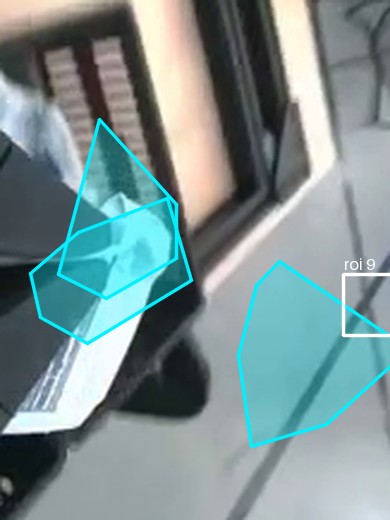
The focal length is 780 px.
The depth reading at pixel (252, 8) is 0.51 m.
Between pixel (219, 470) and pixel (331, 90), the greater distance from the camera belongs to pixel (331, 90).
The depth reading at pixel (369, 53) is 3.37 m.
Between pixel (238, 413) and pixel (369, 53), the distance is 1.84 m.
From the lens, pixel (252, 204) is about 0.51 m away.
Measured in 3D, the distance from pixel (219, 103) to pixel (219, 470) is 1.86 m.
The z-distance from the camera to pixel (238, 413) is 2.33 m.
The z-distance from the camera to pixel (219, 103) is 0.50 m.
